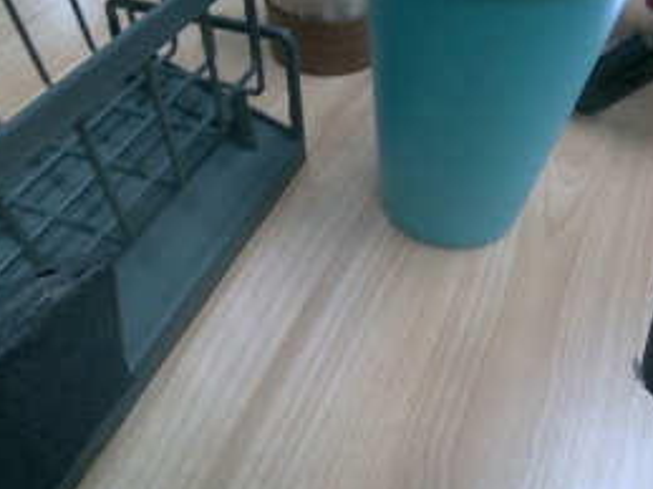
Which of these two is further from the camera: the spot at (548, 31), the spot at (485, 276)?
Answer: the spot at (485, 276)
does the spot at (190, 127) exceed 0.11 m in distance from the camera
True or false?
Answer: true
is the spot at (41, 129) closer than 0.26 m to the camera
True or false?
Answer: true
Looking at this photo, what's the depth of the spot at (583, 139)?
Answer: 0.257 m
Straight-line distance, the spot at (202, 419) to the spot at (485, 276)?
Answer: 0.115 m
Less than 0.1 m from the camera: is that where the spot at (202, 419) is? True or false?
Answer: false
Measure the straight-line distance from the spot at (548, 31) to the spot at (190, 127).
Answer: 0.143 m
